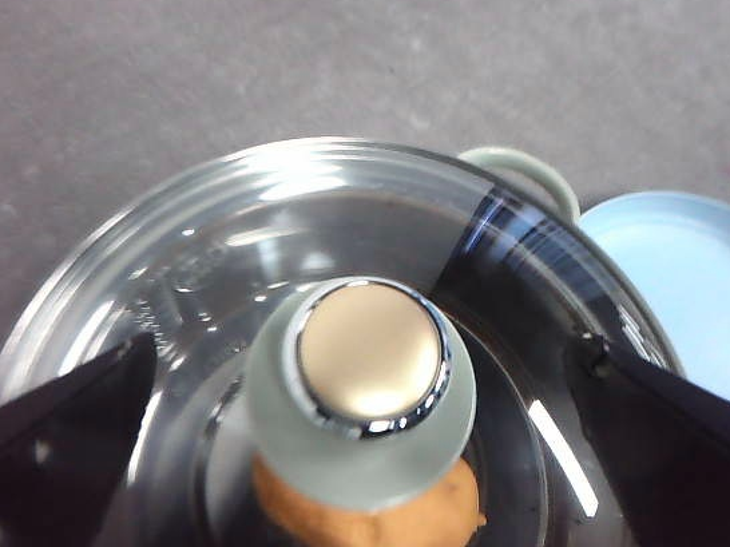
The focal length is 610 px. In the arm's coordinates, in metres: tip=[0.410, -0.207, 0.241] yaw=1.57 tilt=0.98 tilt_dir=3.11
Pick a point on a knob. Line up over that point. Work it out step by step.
Knob: at (365, 388)
Spot straight below the gripper: (357, 403)
Offset right in the picture ≈ 0.002 m
Offset up in the picture ≈ 0.004 m
Picture right, in the arm's axes = (cos(yaw), sin(yaw)) = (cos(1.57), sin(1.57)) = (0.001, 1.000)
Picture up, in the arm's axes = (-sin(yaw), cos(yaw)) = (-1.000, 0.001)
Move = offset right × picture right + offset up × picture up = 0.002 × (0.001, 1.000) + 0.004 × (-1.000, 0.001) = (-0.004, 0.002) m
New position = tip + move = (0.410, -0.207) + (-0.004, 0.002) = (0.406, -0.205) m
Length of the move = √((-0.004)² + 0.002²) = 0.004 m
Lined up before the move (within 0.02 m)? 0.004 < 0.02, so yes
